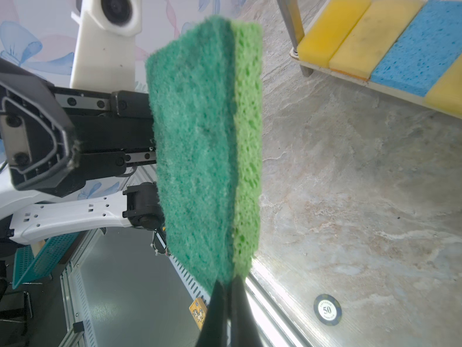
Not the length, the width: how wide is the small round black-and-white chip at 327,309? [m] 0.040
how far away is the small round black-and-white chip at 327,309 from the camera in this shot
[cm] 31.0
